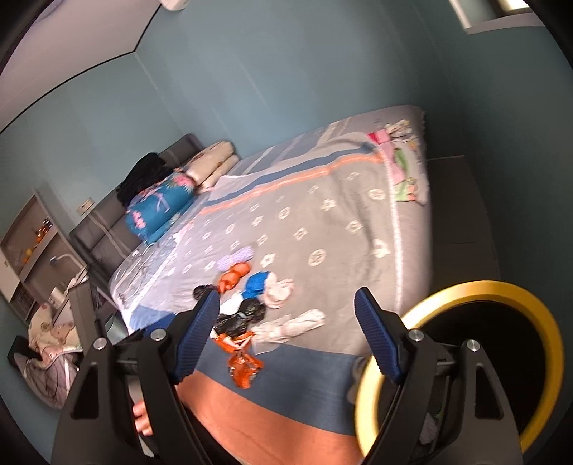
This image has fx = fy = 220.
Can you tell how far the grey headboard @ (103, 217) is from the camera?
158.9 cm
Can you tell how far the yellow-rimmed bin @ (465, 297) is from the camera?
20.6 cm
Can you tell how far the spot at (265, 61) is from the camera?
141.0 cm
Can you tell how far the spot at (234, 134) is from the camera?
214.7 cm
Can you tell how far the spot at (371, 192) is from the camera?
55.5 cm
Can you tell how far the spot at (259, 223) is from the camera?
80.3 cm
